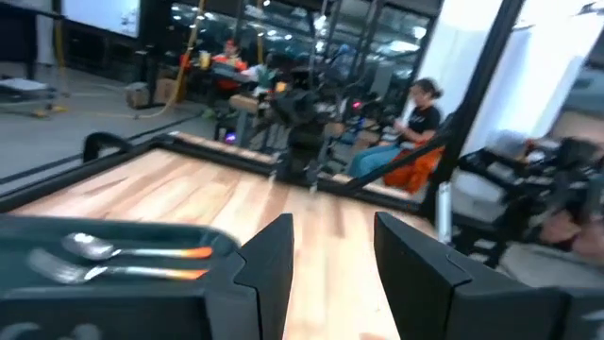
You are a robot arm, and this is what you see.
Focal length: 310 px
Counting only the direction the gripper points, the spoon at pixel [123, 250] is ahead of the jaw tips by 23.8 cm.
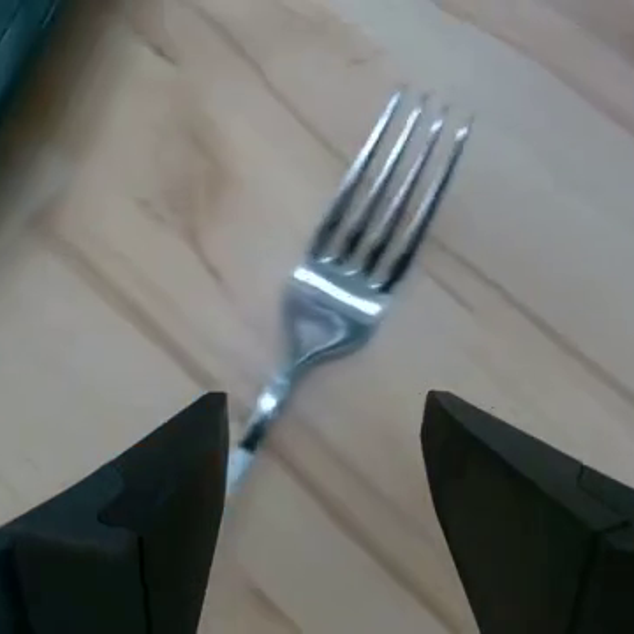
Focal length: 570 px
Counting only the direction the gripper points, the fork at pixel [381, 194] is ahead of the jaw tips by 7.3 cm.
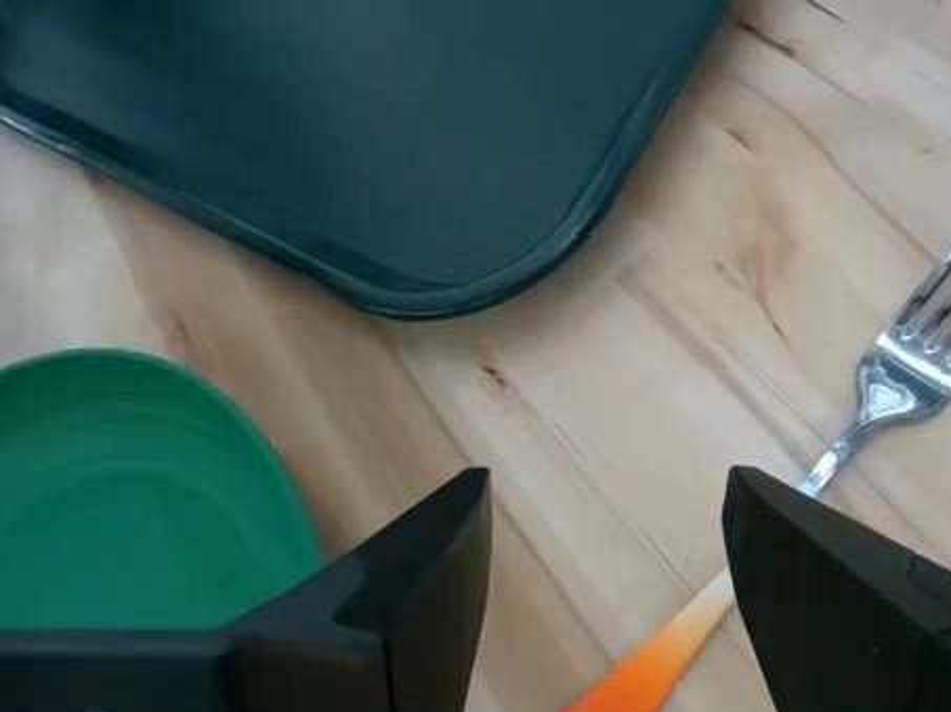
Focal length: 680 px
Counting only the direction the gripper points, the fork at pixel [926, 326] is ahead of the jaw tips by 10.5 cm.
